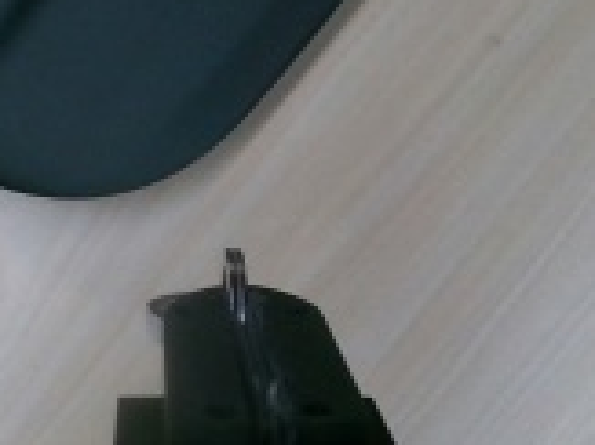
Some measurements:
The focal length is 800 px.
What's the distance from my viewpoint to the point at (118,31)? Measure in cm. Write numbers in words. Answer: Twenty-eight centimetres.
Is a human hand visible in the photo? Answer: No, none is visible.
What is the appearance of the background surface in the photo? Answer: It is a pale surface with a streaked, wood-grain look.
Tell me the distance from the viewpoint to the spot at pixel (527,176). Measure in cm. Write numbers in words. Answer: Thirty-one centimetres.
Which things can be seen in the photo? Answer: A dark teal object with a rounded edge and a black gripper with a shiny, narrow tip are visible over a light surface.
